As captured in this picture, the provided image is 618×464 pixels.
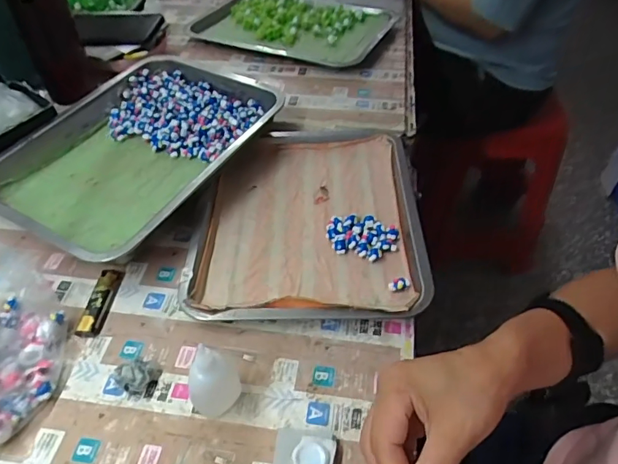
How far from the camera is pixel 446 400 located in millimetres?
297

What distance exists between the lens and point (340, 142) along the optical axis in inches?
25.48

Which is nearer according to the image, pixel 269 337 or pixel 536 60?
pixel 269 337

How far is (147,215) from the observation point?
0.572 meters

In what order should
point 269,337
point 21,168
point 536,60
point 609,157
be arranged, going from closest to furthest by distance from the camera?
point 269,337 → point 21,168 → point 536,60 → point 609,157

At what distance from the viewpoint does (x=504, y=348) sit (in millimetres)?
327

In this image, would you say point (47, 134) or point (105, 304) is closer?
point (105, 304)

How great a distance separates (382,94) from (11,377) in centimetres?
57.4

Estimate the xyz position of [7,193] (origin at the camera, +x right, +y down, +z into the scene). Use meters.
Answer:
(-0.369, -0.047, 0.583)

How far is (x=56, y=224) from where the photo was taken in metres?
0.554

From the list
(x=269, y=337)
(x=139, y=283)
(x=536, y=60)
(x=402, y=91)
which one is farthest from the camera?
(x=536, y=60)

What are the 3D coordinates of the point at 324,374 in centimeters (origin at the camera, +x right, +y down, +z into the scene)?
(1.5, 13.3, 44.7)

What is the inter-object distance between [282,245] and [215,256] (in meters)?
0.079

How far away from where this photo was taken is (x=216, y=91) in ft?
2.207

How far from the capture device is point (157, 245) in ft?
1.853

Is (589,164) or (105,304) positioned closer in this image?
(105,304)

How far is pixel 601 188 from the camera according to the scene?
1467 mm

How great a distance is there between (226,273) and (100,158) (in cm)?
26.0

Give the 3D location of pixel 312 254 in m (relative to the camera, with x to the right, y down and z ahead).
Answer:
(0.004, 0.026, 0.544)

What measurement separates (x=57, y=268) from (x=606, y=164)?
5.079 feet

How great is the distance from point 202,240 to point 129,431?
211mm

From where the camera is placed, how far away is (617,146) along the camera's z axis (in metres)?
1.442

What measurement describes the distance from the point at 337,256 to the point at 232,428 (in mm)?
214
